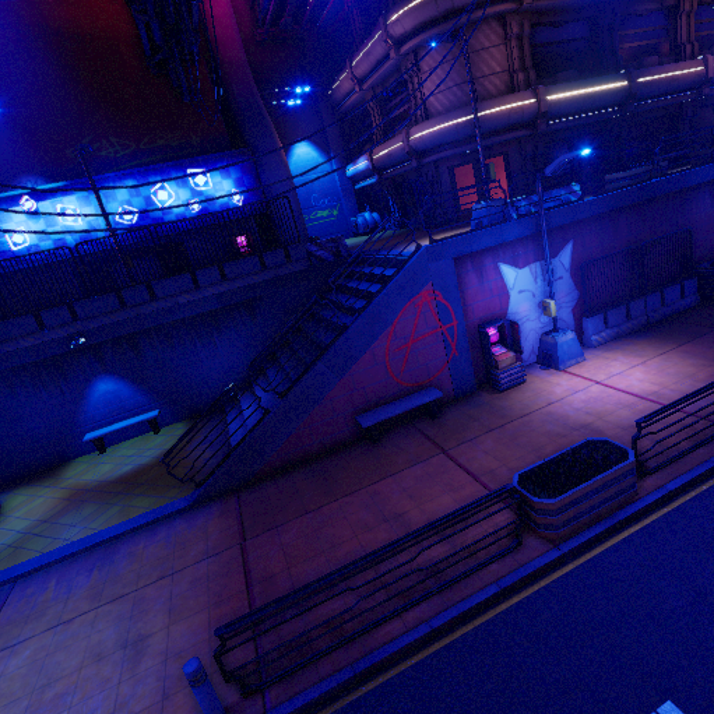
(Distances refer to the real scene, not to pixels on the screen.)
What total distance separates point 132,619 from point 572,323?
560 inches

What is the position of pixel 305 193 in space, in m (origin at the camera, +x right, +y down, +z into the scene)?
(-3.35, -10.84, 29.50)

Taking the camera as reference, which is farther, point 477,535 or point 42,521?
point 42,521

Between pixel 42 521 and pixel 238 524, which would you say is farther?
pixel 42 521

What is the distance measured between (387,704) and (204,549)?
5.32 m

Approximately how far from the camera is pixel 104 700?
23.3ft

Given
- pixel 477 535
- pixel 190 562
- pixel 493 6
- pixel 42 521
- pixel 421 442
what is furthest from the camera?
pixel 493 6

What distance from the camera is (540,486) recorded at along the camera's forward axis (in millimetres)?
7656

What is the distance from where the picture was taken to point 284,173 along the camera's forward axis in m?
21.9

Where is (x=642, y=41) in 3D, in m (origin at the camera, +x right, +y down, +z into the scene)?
(13.61, -15.07, 20.28)

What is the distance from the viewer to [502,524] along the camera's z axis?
8233 mm

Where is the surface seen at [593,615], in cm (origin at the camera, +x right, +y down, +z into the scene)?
(343, 373, 639)

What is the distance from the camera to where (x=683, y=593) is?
631cm

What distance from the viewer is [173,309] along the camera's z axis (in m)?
16.4

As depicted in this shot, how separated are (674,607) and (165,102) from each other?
25.2 m

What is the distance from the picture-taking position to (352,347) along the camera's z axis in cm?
1202

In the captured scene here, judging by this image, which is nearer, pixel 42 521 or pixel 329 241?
pixel 42 521

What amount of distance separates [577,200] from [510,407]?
7.00 meters

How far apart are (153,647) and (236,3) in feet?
103

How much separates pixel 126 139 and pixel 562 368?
832 inches

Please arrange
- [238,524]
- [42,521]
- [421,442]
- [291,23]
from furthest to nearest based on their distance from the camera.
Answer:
1. [291,23]
2. [42,521]
3. [421,442]
4. [238,524]

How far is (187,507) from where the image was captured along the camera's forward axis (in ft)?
37.9

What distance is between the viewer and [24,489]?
1510 cm
